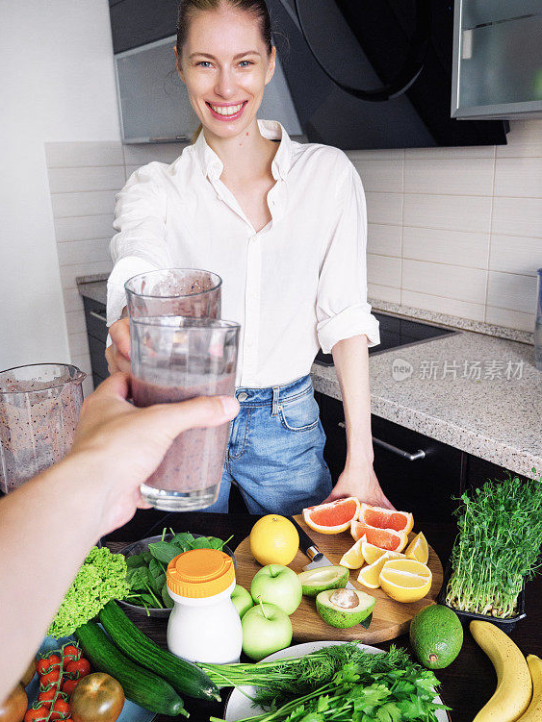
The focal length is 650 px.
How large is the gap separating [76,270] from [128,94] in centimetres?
87

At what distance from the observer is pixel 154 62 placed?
9.11 ft

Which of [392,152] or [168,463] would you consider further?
[392,152]

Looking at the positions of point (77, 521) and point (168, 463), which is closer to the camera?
point (77, 521)

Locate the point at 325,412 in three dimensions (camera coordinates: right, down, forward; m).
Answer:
(0.16, 0.15, 1.91)

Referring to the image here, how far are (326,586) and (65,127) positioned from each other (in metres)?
2.76

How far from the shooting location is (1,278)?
300 cm

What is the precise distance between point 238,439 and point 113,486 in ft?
3.39

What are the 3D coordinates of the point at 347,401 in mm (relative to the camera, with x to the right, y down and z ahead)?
(173, 92, 1478)

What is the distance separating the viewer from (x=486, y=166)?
200cm

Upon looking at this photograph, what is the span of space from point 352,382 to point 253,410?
0.25 meters

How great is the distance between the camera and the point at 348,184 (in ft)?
4.96

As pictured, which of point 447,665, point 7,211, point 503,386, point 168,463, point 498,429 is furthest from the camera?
point 7,211

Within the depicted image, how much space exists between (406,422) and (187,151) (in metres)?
0.84

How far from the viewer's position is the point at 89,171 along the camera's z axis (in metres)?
3.17

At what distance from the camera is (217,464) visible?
62 centimetres

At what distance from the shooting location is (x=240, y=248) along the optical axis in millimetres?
1497

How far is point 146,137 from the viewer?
116 inches

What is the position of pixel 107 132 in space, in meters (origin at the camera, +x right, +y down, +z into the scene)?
(-0.80, -1.12, 3.19)

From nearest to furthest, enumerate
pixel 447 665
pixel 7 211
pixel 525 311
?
pixel 447 665
pixel 525 311
pixel 7 211

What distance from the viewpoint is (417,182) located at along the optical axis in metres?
2.24

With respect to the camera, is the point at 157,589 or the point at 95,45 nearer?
the point at 157,589

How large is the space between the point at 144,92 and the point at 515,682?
2.83 meters
